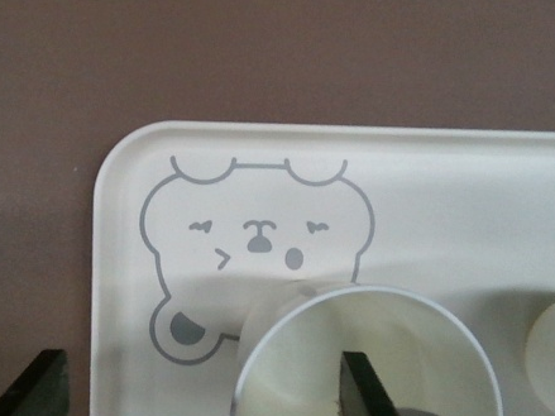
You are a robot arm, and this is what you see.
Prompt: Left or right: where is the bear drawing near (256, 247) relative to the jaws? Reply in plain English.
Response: Measured against the claw, the bear drawing near (256, 247) lies right.

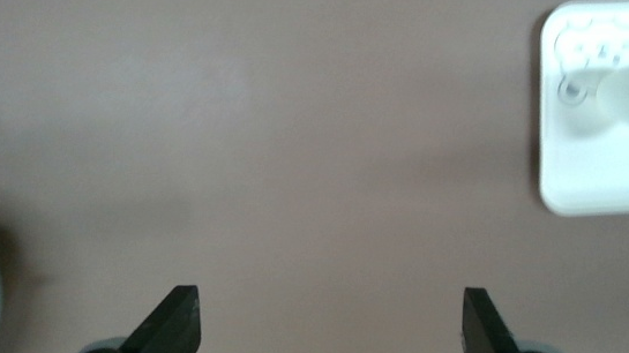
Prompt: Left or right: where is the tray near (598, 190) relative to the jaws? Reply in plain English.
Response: Measured against the claw, the tray near (598, 190) lies right.

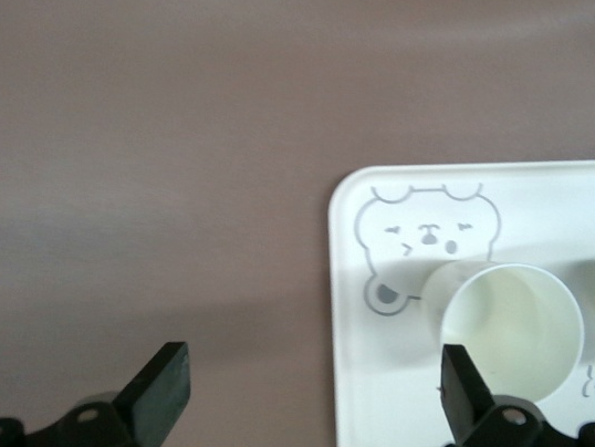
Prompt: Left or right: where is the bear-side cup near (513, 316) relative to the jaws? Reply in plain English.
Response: Measured against the claw, the bear-side cup near (513, 316) lies right.

